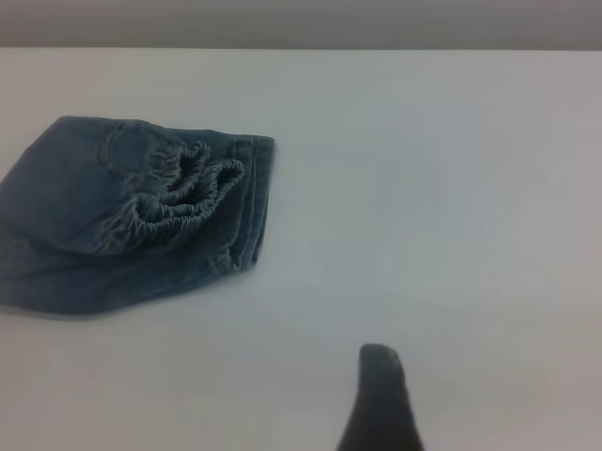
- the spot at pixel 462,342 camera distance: 460 millimetres
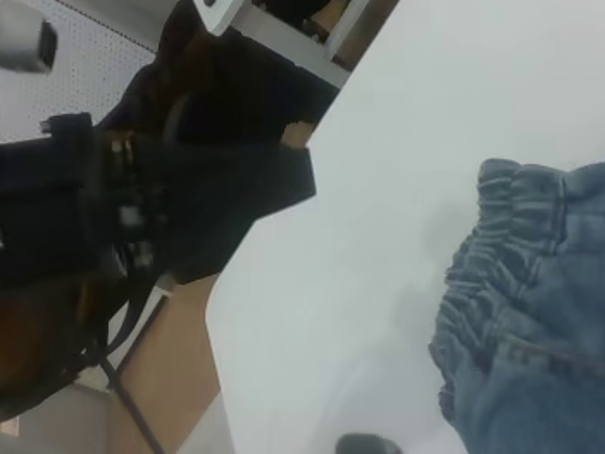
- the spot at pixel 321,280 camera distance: 690 millimetres
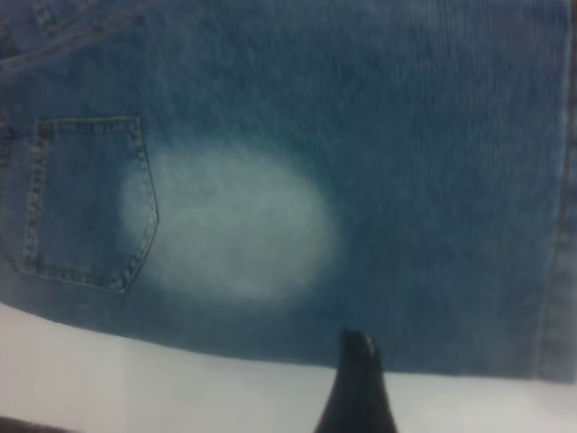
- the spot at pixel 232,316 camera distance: 324 millimetres
